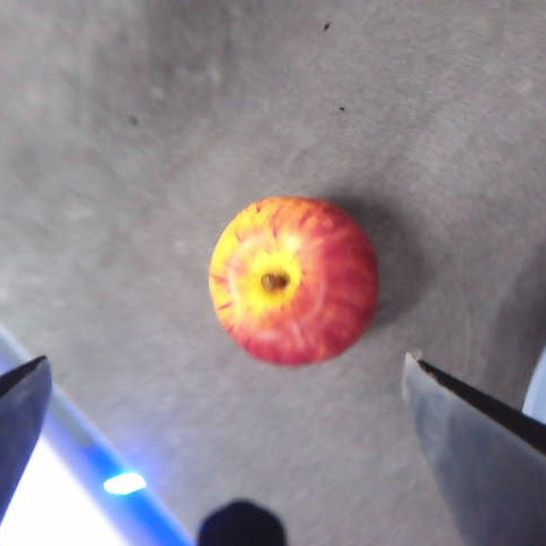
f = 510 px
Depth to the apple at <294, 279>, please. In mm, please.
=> About 200 mm
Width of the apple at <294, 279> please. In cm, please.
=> About 6.9 cm
